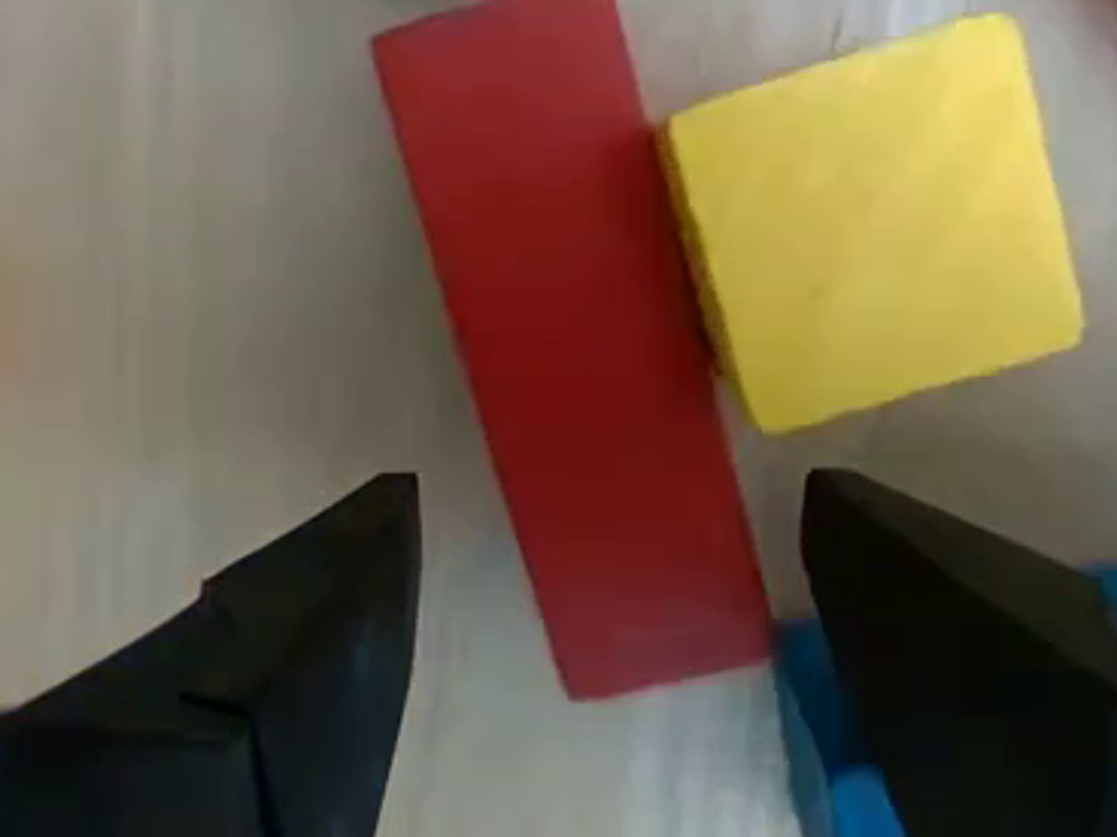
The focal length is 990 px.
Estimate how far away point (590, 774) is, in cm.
12.7
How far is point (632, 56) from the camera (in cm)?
11.0
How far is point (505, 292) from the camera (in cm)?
10.6
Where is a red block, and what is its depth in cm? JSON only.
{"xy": [560, 341], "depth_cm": 10.7}
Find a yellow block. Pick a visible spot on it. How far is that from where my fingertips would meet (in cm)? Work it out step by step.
Where the fingertips would meet: pixel (617, 512), depth ≈ 10.9 cm
Yellow block: pixel (872, 219), depth ≈ 8.5 cm
Forward = object depth - fingertip depth = 8.5 - 10.9 = -2.4 cm
Right of the fingertips ≈ 2.0 cm
Down from the fingertips ≈ -2.9 cm
Straight-line distance = sqrt(forward^2 + right^2 + down^2) = sqrt((-2.4)^2 + 2.0^2 + (-2.9)^2) = 4.3 cm
